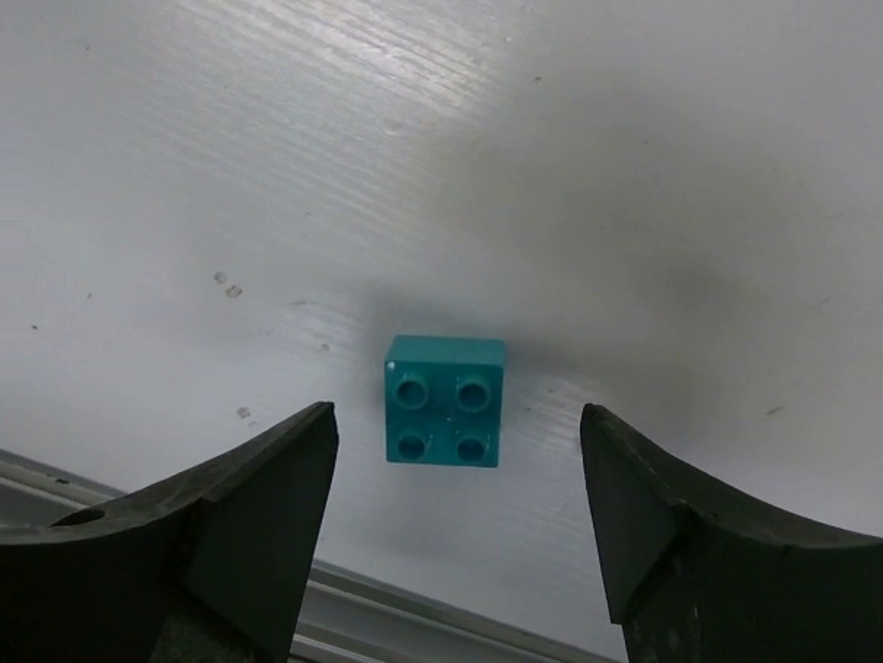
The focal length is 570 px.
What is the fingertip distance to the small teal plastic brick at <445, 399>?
6 millimeters
